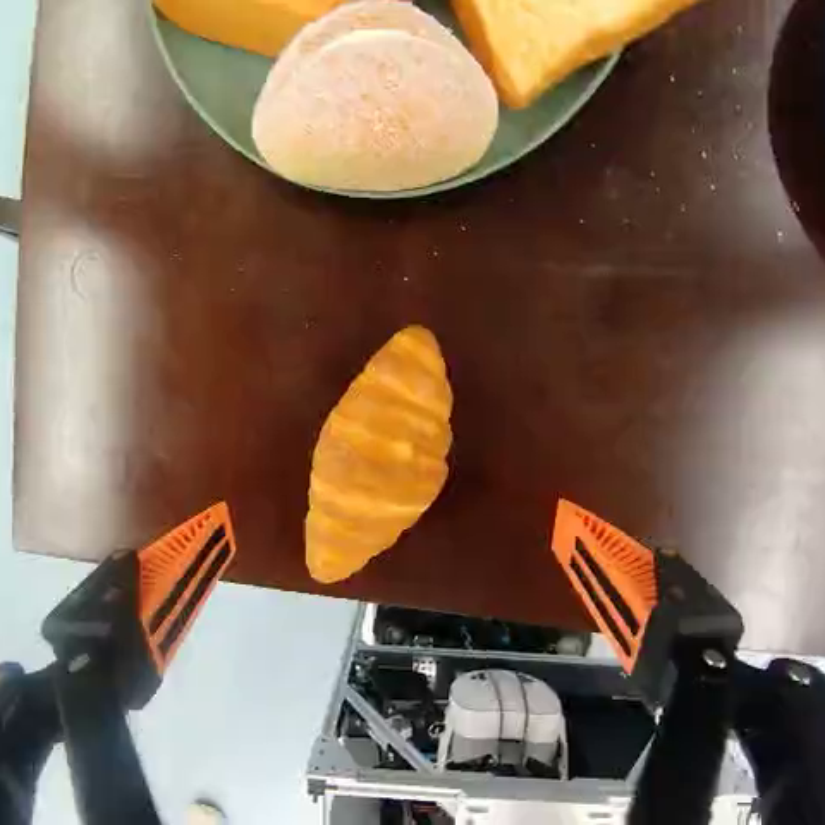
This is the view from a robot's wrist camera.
From the image, the width of the golden croissant is estimated at 66 mm.
The longest visible dimension of the golden croissant is 119 mm.
